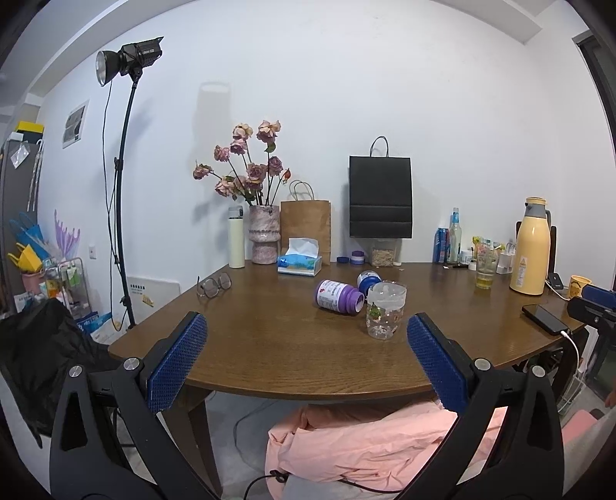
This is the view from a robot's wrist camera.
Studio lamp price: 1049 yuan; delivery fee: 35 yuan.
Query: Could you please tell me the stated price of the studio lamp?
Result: 1049 yuan
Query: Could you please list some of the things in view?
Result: Lamp, flower vase, paper bags, glasses, tissues, bottles, flask, phone, table
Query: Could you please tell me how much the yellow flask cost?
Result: Sorry, the photo can't show its price.
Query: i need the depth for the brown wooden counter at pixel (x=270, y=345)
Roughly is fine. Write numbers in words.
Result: Thirty-seven centimetres
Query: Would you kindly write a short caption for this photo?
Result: A curved wooden table holds a vase of flowers, bags and bottles against a white wall.
